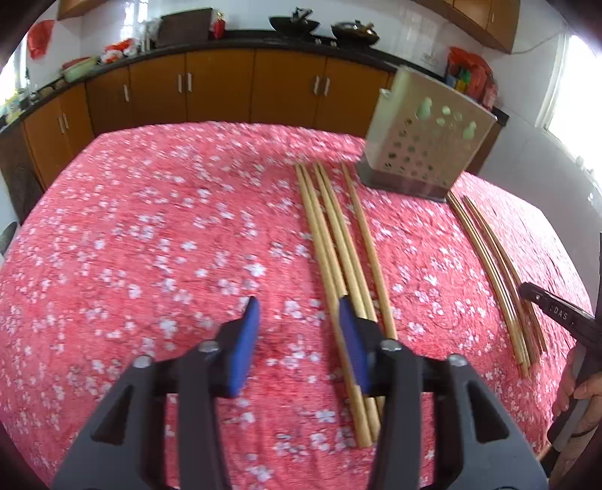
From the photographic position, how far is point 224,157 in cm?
25.1

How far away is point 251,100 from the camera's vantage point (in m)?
1.103

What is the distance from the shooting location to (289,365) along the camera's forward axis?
124 millimetres

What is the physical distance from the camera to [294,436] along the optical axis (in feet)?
0.313

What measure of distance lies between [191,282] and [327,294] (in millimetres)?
95

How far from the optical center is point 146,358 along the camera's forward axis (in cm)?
6.4

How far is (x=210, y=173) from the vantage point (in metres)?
0.228

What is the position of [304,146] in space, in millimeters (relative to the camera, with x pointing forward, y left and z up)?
(296, -5, 137)

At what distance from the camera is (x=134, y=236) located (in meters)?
0.160

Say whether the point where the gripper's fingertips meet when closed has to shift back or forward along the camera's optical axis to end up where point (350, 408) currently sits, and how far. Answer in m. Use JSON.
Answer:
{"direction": "back", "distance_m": 0.021}

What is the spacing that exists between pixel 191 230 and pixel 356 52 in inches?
58.66

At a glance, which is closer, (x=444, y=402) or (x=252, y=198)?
(x=444, y=402)

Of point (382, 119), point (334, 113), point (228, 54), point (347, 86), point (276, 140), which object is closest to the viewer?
point (382, 119)

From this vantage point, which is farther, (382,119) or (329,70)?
(329,70)

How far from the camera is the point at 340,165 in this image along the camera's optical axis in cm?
27.7

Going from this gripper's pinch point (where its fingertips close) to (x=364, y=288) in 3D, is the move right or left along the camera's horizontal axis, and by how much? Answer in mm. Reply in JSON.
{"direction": "right", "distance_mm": 46}

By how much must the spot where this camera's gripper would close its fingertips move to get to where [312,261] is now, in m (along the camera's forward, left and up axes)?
(0.045, -0.009, 0.023)

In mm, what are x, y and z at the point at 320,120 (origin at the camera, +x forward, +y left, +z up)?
(1247, -123, 755)

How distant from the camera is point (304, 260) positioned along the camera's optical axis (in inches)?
6.88

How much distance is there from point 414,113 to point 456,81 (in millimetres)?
2041

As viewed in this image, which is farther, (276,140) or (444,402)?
(276,140)

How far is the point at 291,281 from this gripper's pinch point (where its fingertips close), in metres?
0.033

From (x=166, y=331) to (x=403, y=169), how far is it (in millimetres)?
275

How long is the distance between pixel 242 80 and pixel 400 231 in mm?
1254

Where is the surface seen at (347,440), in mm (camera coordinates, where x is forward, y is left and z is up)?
(96, -27, -111)

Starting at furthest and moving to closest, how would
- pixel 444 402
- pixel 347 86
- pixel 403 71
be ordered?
pixel 347 86 > pixel 403 71 > pixel 444 402

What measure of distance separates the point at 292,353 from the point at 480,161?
2229 mm
